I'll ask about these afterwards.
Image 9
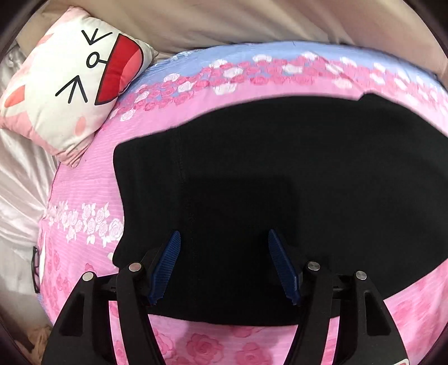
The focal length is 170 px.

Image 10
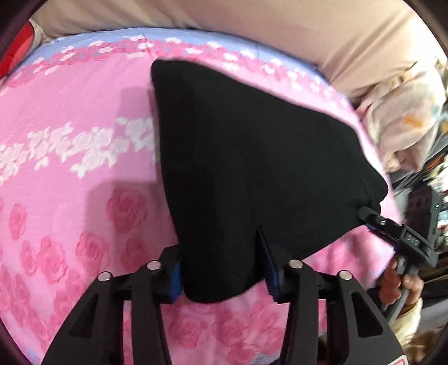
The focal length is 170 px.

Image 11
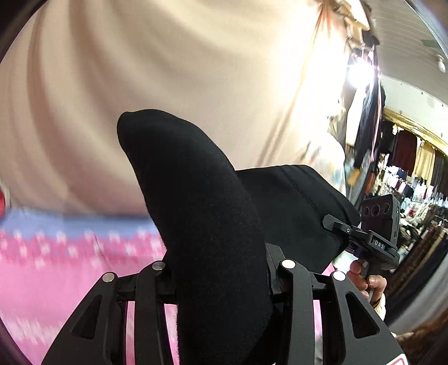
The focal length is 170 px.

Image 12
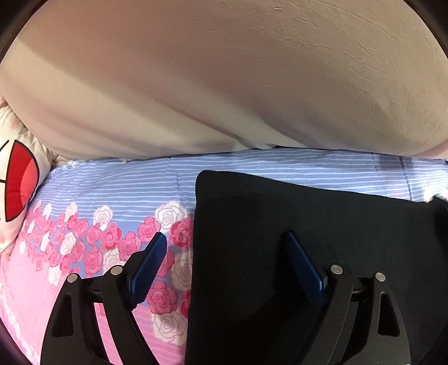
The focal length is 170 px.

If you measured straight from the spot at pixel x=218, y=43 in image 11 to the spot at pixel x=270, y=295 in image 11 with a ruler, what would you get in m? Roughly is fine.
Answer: ~0.49 meters
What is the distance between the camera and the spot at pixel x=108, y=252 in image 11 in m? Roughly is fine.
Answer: Close to 0.40 meters.
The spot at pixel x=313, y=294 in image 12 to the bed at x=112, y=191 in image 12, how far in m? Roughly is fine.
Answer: Somewhere around 0.26 meters.
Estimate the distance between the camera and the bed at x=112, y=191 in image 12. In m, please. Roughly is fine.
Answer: It's 0.21 meters away.
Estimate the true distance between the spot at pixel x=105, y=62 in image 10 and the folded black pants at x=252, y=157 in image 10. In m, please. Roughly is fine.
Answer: Somewhere around 0.30 meters.
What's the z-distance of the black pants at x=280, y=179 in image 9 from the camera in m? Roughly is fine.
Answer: 0.13 meters, roughly.
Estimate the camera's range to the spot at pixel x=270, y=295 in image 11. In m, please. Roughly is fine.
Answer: Close to 0.07 meters.
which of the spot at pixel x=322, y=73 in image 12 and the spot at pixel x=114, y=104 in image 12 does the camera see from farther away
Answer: Probably the spot at pixel x=114, y=104 in image 12.
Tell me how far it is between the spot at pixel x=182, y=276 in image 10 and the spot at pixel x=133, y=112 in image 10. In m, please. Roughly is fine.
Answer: approx 0.18 meters
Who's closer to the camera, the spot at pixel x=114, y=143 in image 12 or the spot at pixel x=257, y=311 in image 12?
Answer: The spot at pixel x=257, y=311 in image 12, by the look of it.
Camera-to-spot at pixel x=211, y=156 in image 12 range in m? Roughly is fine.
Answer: It's about 0.22 meters away.
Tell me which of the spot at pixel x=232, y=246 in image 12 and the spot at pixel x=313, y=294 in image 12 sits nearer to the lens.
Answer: That would be the spot at pixel x=313, y=294 in image 12.
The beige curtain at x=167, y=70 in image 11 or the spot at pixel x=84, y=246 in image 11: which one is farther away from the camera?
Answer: Looks like the spot at pixel x=84, y=246 in image 11.
